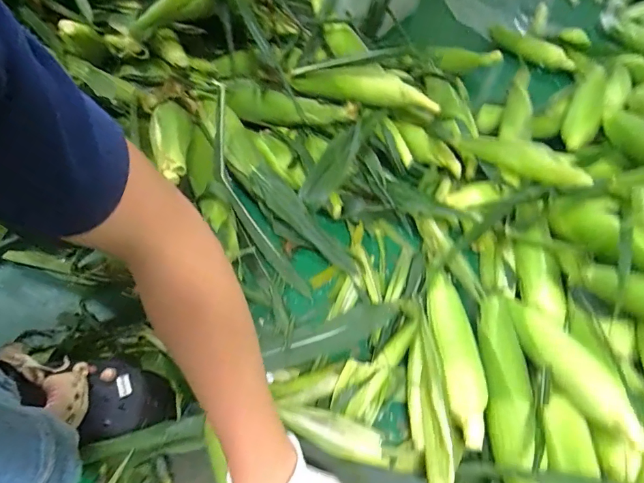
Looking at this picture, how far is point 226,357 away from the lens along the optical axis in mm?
298

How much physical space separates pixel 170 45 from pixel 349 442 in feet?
2.08

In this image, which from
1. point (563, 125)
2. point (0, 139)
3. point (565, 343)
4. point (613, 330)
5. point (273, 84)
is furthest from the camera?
point (563, 125)

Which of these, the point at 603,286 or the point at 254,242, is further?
the point at 254,242

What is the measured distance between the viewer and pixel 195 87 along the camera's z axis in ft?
2.05

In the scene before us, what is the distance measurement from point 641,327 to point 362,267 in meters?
0.37

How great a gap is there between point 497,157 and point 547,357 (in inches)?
12.28

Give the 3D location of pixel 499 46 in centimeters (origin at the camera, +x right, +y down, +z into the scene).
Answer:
(40.0, -43.7, 88.8)

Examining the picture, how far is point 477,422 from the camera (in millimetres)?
447

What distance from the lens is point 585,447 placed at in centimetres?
43.2

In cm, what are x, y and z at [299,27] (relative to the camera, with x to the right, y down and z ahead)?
(-3.7, -36.1, 68.5)

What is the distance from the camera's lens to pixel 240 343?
297mm

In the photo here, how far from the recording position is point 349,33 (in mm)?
695

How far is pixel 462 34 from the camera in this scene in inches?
39.68

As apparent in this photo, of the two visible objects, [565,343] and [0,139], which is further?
[565,343]

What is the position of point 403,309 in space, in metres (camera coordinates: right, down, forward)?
(0.110, 0.091, 0.528)

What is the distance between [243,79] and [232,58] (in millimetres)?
42

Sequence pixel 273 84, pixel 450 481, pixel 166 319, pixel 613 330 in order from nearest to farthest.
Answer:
pixel 166 319 < pixel 450 481 < pixel 613 330 < pixel 273 84

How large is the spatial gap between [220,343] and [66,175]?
0.484ft

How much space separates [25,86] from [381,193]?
19.42 inches

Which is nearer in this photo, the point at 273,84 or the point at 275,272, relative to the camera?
the point at 275,272

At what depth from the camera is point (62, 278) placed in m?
0.57

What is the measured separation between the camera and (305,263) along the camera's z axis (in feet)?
1.96
